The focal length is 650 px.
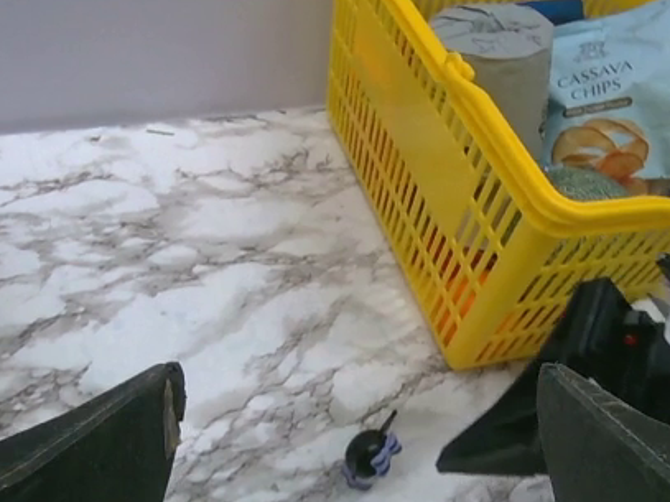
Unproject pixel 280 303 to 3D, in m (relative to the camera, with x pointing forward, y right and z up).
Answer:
(0.591, -0.049, -0.048)

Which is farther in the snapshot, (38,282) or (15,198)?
(15,198)

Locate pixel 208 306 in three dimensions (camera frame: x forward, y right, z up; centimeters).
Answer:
(57.3, -11.0, -5.0)

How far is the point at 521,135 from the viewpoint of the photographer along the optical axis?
53.5 cm

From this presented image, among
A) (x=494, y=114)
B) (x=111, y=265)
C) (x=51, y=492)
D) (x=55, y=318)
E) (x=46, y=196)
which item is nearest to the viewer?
(x=51, y=492)

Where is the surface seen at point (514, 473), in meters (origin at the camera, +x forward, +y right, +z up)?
(0.286, 0.083, -0.103)

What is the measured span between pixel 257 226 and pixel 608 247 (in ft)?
1.111

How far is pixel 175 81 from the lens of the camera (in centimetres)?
70.7

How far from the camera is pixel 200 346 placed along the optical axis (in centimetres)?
54.4

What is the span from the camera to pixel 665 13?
572 mm

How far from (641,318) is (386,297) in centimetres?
33.4

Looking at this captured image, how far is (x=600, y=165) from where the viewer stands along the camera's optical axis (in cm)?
57.6

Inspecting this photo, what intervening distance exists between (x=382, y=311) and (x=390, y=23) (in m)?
0.255

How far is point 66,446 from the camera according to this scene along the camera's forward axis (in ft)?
0.324

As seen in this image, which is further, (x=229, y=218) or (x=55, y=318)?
(x=229, y=218)

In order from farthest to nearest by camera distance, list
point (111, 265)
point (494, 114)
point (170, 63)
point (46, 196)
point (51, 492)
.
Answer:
1. point (170, 63)
2. point (46, 196)
3. point (111, 265)
4. point (494, 114)
5. point (51, 492)

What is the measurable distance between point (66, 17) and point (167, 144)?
148 mm

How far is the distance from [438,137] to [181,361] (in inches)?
10.80

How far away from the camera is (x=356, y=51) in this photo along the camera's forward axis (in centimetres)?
65.5

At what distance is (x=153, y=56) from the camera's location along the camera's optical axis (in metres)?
0.679

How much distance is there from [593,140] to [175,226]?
1.301ft

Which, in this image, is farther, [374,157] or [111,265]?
[374,157]

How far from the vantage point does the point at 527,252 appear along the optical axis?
1.385 feet
